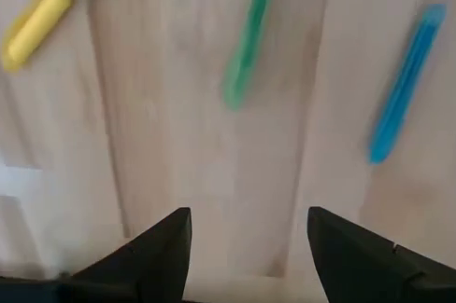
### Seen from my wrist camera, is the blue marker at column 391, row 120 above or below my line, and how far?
Up: 2.2 centimetres

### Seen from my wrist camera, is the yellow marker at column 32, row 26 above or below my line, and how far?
Up: 7.6 centimetres

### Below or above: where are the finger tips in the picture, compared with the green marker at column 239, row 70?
Below

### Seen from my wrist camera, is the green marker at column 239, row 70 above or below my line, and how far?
Up: 5.0 centimetres

